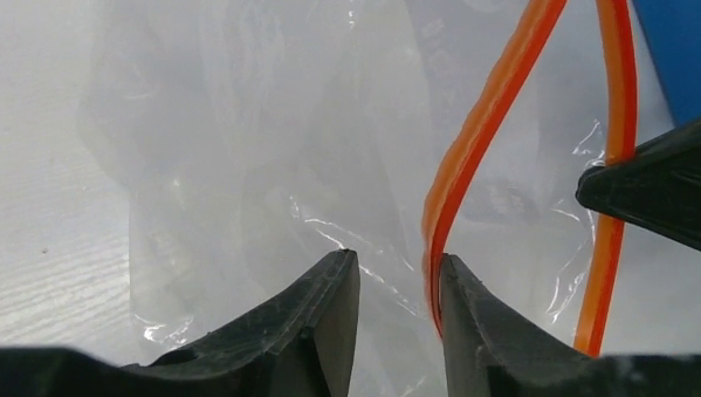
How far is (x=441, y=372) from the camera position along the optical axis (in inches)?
14.00

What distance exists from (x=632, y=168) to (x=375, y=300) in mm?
209

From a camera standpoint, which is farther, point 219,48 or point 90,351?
point 219,48

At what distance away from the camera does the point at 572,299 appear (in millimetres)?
390

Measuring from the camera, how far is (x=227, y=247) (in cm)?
33.9

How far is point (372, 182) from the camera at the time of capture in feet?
1.209

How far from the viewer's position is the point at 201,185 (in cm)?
34.2

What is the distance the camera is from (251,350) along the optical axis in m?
0.079

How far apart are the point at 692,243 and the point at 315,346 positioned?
6.35 inches

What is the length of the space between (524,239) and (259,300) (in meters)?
0.206

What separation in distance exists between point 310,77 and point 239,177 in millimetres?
89

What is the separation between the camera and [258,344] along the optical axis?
0.272 ft

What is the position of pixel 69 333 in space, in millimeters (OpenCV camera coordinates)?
(-161, 78, 311)

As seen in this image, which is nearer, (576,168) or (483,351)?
(483,351)

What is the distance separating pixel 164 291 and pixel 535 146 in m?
0.295

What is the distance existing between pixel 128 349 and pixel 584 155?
369mm

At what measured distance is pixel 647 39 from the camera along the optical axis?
0.445m

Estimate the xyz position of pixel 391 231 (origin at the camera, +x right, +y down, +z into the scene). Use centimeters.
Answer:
(3.0, 2.4, 36.5)

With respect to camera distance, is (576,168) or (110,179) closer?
(110,179)

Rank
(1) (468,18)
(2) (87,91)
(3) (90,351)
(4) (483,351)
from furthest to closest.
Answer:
(1) (468,18), (2) (87,91), (3) (90,351), (4) (483,351)

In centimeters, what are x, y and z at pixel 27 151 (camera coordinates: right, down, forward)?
(-18.9, -2.7, 32.3)

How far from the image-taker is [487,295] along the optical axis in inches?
4.15

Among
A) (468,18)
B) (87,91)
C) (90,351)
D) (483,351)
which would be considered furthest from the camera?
(468,18)
